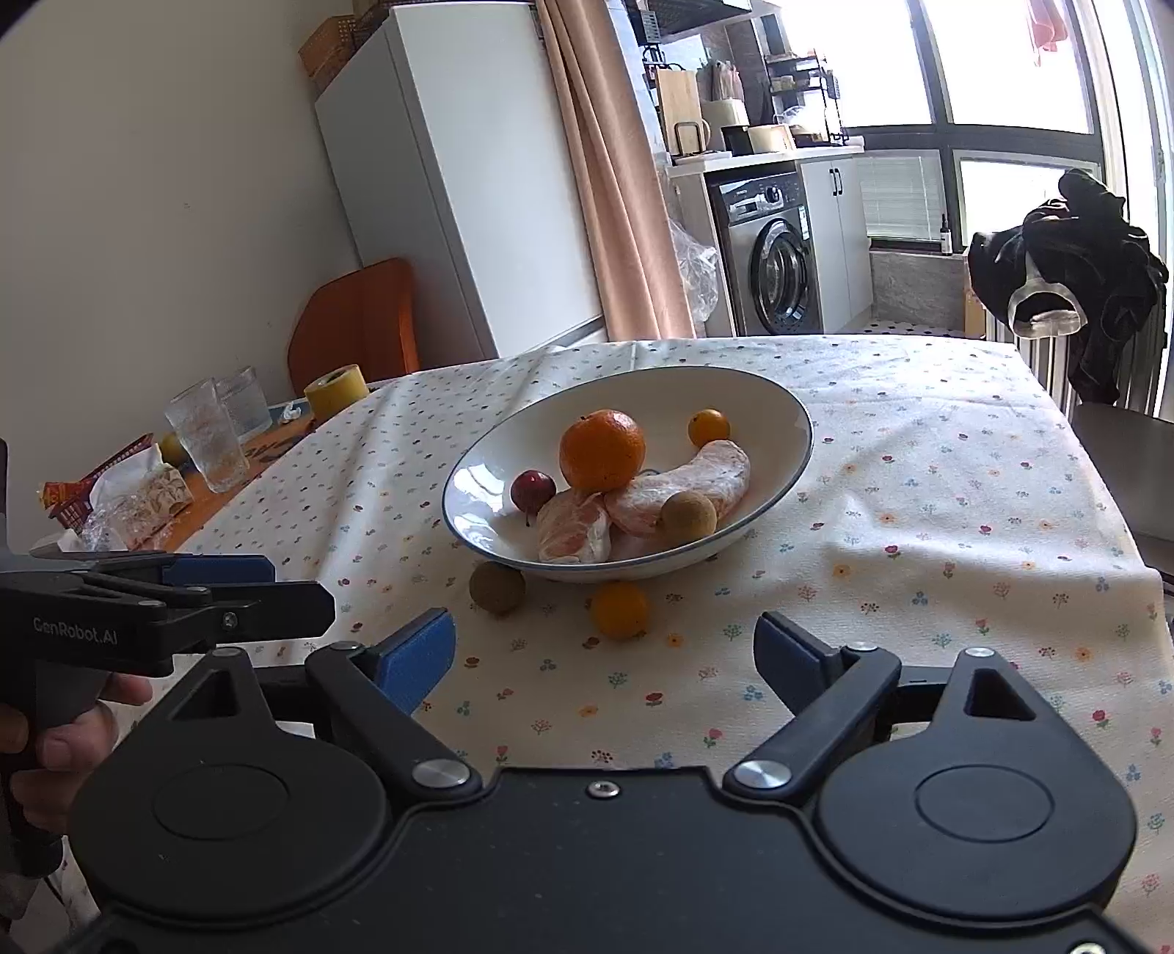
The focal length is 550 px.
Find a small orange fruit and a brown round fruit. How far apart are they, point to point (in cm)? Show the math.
Small orange fruit: at (620, 609), depth: about 22.3 cm
Brown round fruit: at (687, 518), depth: about 22.7 cm
Offset in the image plane: about 4.7 cm
Depth offset = 22.7 - 22.3 = 0.4 cm
Total distance = sqrt(offset in the image plane^2 + depth offset^2) = sqrt(4.7^2 + 0.4^2) = 4.7 cm
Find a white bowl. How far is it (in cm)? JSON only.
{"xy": [778, 411], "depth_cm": 29.8}
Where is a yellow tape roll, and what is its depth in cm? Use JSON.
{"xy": [336, 381], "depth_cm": 61.2}
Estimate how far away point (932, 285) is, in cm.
215.5
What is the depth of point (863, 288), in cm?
232.5
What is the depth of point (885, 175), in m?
2.123
